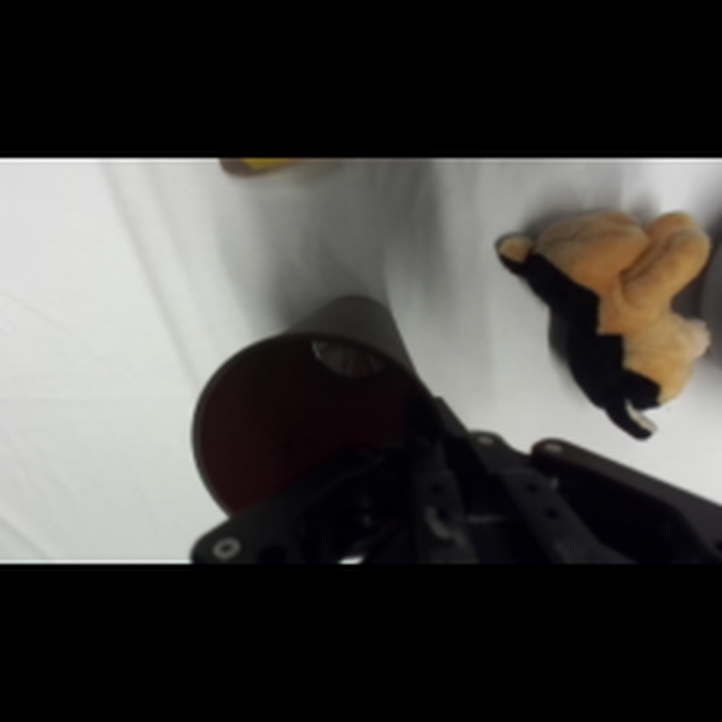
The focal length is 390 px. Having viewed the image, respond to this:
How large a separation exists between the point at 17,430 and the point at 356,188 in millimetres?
298

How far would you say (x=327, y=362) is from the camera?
0.247 meters

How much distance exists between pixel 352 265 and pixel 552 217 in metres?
0.126

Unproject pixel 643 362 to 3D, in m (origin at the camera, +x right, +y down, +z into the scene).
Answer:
(0.149, -0.002, 0.207)

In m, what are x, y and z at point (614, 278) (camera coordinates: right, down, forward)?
(0.127, -0.044, 0.196)

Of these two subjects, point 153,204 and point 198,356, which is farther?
point 198,356

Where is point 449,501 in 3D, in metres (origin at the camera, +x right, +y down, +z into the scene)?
(0.019, 0.030, 0.085)

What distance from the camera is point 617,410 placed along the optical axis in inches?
8.62

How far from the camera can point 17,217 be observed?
231mm

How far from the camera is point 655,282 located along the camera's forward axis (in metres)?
0.186

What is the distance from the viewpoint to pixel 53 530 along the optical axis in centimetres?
32.3

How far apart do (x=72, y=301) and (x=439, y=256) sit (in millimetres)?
237

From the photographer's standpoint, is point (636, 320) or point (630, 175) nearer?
point (636, 320)

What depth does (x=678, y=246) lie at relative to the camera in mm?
179

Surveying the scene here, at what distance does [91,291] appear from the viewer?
9.80 inches

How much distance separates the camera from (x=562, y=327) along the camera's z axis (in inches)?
10.44

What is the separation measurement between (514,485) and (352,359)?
0.166m

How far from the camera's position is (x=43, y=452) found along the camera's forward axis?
0.294m

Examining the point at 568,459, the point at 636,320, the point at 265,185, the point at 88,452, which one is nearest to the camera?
the point at 568,459

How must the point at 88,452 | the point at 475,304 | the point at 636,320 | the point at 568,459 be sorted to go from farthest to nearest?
the point at 88,452 → the point at 475,304 → the point at 636,320 → the point at 568,459

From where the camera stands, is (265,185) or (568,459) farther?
(265,185)

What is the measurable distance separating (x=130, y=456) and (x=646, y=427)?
13.61 inches

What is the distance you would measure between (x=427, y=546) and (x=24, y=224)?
292 mm
